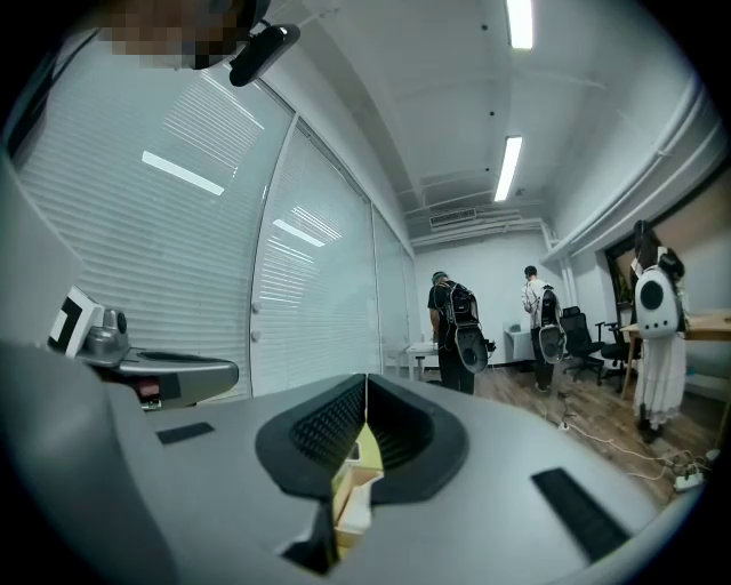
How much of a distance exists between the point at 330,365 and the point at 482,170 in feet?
11.227

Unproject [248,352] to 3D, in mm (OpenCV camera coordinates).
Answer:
(-389, 209, 488)

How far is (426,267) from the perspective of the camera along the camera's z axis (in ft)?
11.748

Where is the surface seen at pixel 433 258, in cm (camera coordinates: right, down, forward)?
(147.4, -67.2, 355.7)

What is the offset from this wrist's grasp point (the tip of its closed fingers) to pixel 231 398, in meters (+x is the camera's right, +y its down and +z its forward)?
(-0.411, 0.285, 0.293)

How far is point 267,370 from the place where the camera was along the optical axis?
0.549 meters

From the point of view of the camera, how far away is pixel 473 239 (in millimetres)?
3237

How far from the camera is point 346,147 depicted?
1.297m

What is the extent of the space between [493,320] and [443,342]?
2162 millimetres

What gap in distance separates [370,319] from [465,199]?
10.168 feet

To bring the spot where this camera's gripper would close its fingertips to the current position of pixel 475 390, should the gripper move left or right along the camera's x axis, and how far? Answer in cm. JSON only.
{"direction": "right", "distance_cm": 158.1}

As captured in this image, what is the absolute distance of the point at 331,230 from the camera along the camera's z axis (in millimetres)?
1029

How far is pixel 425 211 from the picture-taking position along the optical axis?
125.04 inches

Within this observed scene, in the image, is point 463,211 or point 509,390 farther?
point 463,211

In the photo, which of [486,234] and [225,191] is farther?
[486,234]

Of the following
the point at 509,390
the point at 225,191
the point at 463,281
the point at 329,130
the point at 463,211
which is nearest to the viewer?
the point at 225,191

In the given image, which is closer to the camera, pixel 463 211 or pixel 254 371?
pixel 254 371

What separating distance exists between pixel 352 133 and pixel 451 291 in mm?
1972

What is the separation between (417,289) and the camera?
3.549 meters

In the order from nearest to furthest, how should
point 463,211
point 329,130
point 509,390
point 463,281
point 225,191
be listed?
1. point 225,191
2. point 329,130
3. point 509,390
4. point 463,211
5. point 463,281

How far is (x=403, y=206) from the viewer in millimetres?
3115

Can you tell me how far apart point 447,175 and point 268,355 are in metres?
3.290

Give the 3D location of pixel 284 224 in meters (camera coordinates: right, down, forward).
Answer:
(-0.361, -0.292, 0.702)

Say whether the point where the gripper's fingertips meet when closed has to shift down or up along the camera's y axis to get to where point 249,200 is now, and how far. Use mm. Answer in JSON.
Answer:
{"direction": "up", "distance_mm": 397}

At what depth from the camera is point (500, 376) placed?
226.0cm

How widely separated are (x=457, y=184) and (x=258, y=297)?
3.393m

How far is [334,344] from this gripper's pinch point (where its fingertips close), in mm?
876
